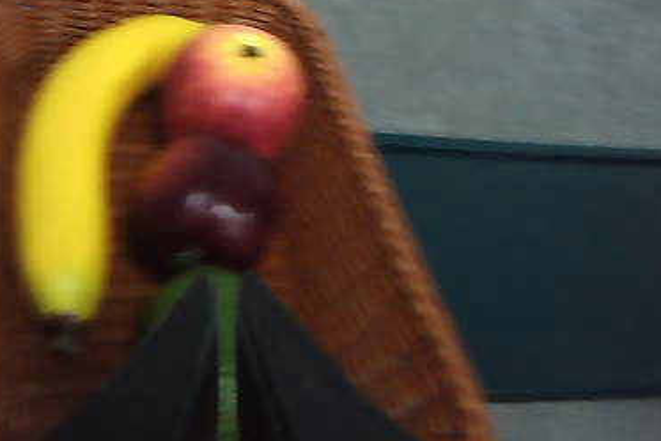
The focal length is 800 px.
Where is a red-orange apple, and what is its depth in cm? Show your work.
Location: (236, 85)
Edges: (171, 73), (304, 103)
Size in the image = sqrt((304 - 171)^2 + (103 - 73)^2) = 136 px
Actual size ≈ 6.6 cm
Depth = focal length * actual size / size in the image = 800 * 6.6 / 136 = 38.8 cm
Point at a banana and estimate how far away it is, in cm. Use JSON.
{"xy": [110, 68], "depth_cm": 38.7}
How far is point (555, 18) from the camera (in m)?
0.641
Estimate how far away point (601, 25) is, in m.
0.648
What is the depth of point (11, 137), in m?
0.391
